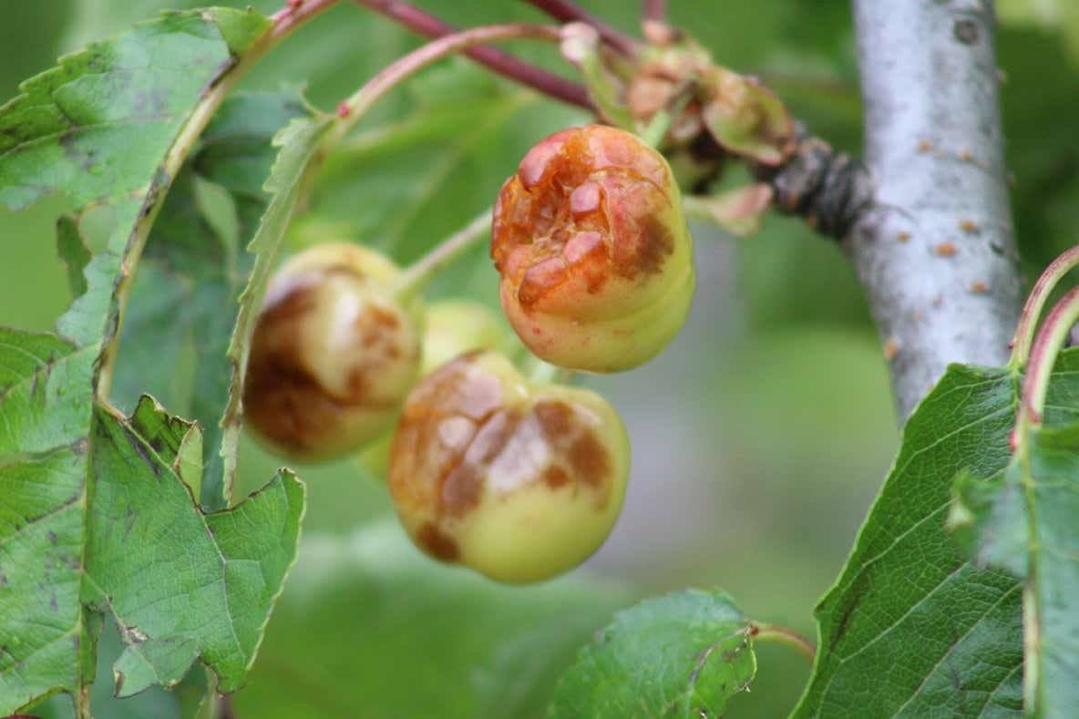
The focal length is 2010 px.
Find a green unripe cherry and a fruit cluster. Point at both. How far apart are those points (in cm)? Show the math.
Green unripe cherry: at (508, 471), depth ≈ 13.1 cm
Fruit cluster: at (457, 372), depth ≈ 13.6 cm
Offset in the image plane ≈ 0.7 cm
Depth offset = 13.6 − 13.1 = 0.5 cm
Distance = √(offset in the image plane² + depth offset²) = √(0.7² + 0.5²) = 0.9 cm
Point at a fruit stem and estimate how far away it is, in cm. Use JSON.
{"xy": [423, 62], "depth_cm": 13.3}
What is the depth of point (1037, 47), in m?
0.186
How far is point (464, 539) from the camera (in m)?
0.132
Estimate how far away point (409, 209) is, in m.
0.187
